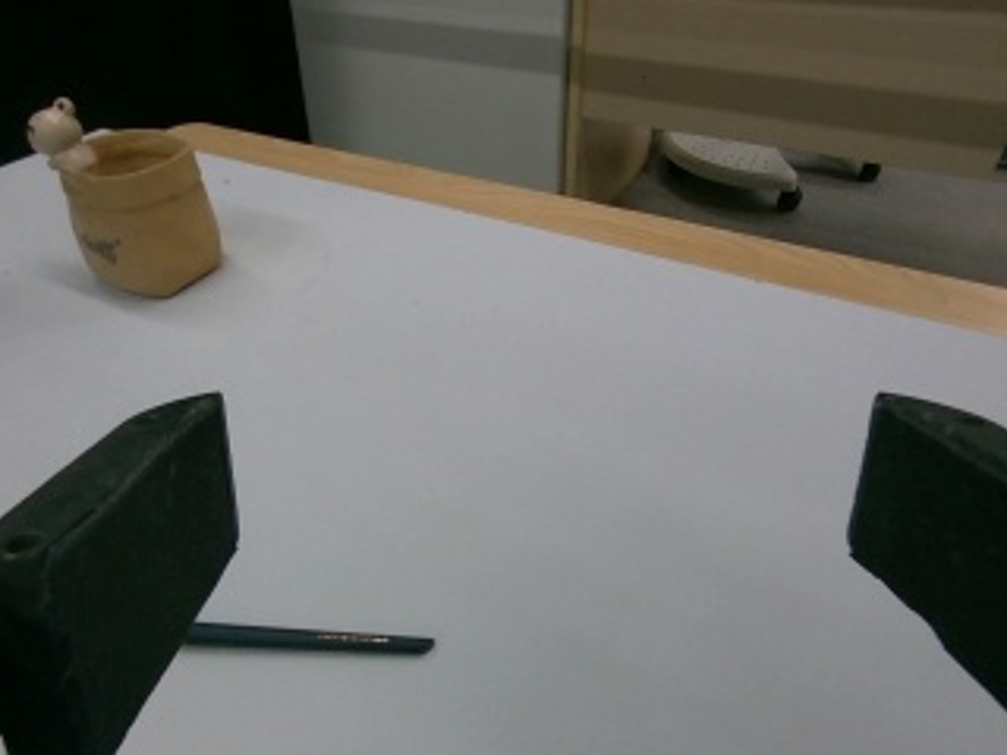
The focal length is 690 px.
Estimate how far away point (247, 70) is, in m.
1.483
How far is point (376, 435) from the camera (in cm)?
30.7
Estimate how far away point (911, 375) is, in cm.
33.0
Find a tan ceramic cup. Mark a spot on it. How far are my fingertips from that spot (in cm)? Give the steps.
Where the fingertips would meet: pixel (534, 416), depth ≈ 11.2 cm
Tan ceramic cup: pixel (140, 212), depth ≈ 37.1 cm
Ahead = object depth - fingertip depth = 37.1 - 11.2 = 25.9 cm
Right of the fingertips ≈ -19.4 cm
Down from the fingertips ≈ -9.6 cm
Distance = √(ahead² + right² + down²) = √(25.9² + (-19.4)² + (-9.6)²) = 33.8 cm
